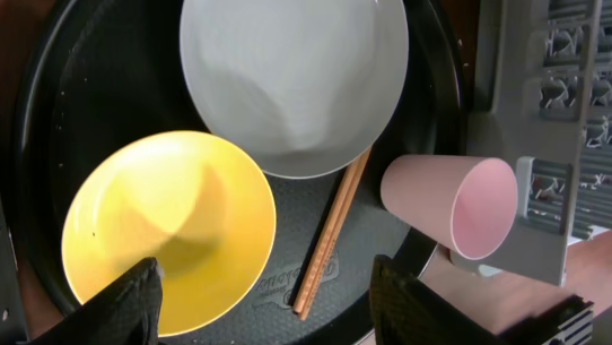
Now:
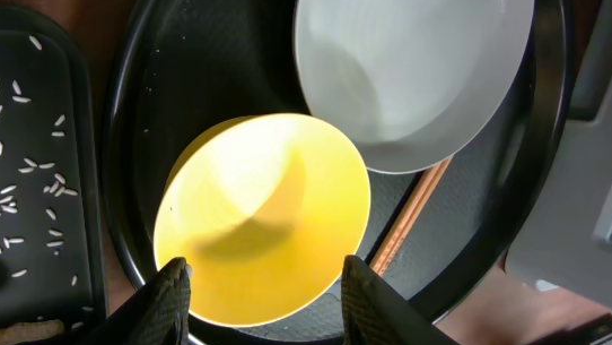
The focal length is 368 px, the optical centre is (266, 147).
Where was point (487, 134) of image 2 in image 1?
[398, 133]
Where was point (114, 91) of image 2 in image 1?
[19, 130]
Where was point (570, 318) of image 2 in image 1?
[534, 304]
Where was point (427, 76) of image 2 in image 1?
[325, 87]
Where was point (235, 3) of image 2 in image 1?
[129, 45]
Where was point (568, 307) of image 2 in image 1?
[528, 292]
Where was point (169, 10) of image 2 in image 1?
[69, 57]
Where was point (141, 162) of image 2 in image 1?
[59, 193]
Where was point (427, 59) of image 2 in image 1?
[322, 73]
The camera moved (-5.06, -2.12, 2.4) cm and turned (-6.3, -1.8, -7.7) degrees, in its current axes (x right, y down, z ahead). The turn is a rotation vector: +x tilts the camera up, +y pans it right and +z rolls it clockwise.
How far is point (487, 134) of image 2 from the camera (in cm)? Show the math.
Match in image 1: (398, 133)
Lens distortion: small
Without the rotation = (398, 133) rotated by (6.3, 1.8, 7.7) degrees = (416, 111)
Shift in x = 416 - 487 = -71 px
Pixels from centre = 416 - 266 = 150 px
Depth = (focal length * move right - pixels from centre * move ahead) / shift = (368 * (-5.06) - 150 * 2.4) / (-71) = (-1862.08 - 360) / (-71) = -2222.08 / (-71) = 31.3 cm
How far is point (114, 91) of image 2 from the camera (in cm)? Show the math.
Match in image 1: (19, 130)
Lens distortion: small
Without the rotation = (19, 130) rotated by (6.3, 1.8, 7.7) degrees = (39, 58)
Shift in x = 39 - 114 = -75 px
Pixels from centre = 39 - 266 = -227 px
Depth = (focal length * move right - pixels from centre * move ahead) / shift = (368 * (-5.06) - (-227) * 2.4) / (-75) = (-1862.08 - (-544.8)) / (-75) = -1317.28 / (-75) = 17.6 cm
